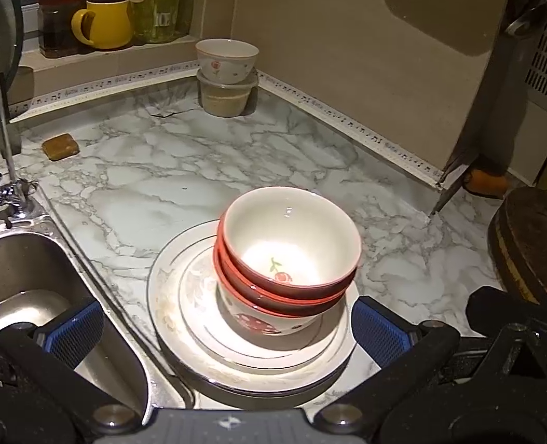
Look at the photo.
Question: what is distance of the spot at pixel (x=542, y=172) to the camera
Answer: 67 centimetres

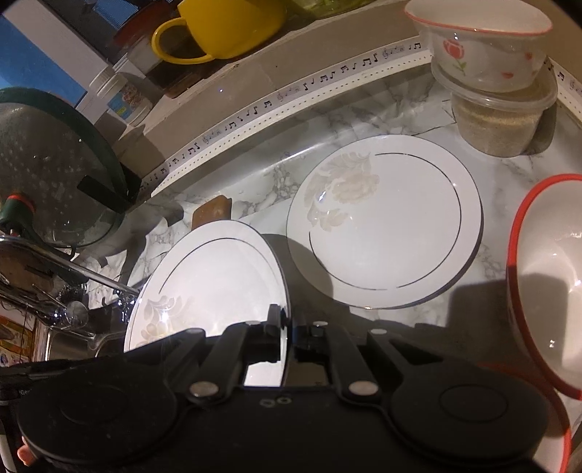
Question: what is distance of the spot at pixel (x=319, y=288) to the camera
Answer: 20 centimetres

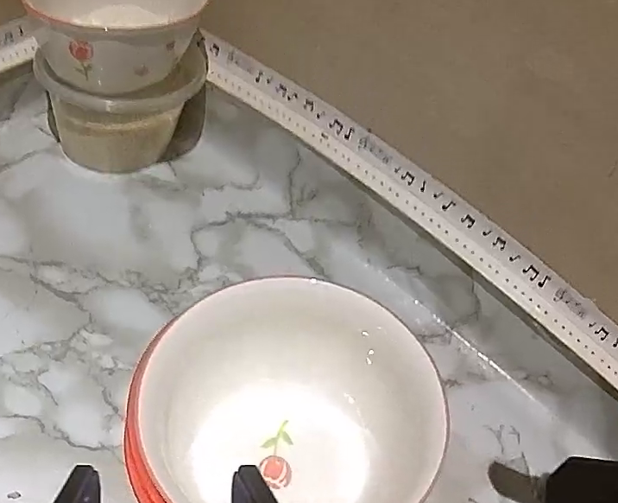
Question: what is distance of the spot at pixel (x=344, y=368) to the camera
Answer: 28 centimetres

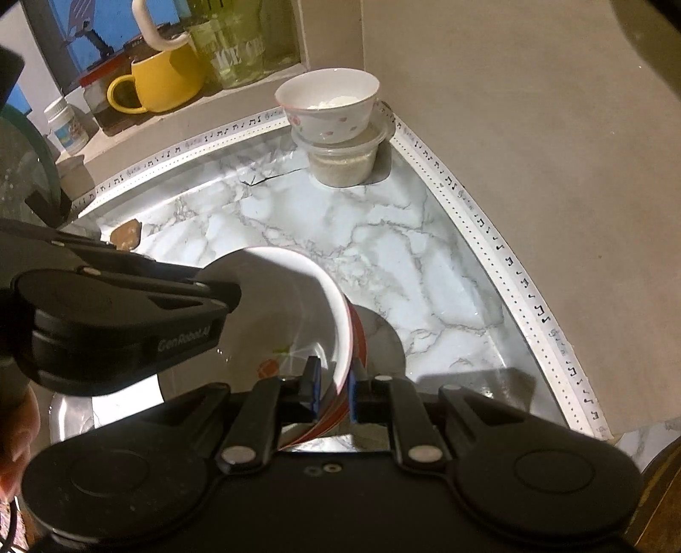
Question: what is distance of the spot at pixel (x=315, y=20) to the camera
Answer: 28 centimetres

